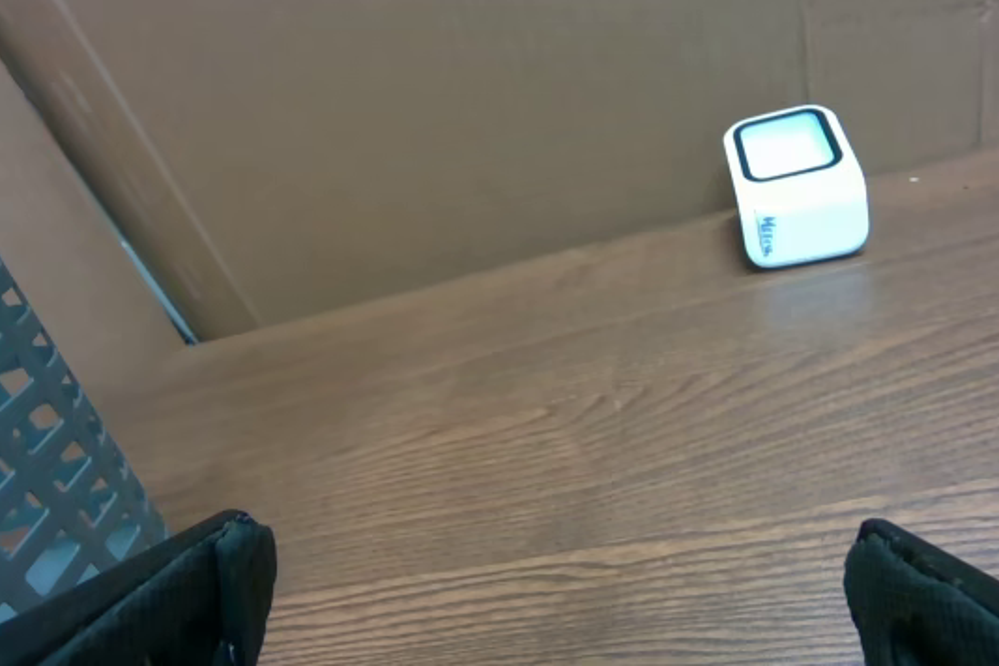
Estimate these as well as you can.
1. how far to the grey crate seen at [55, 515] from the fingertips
~11 inches
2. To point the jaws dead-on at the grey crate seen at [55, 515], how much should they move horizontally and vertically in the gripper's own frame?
left by 8 inches and down by 4 inches
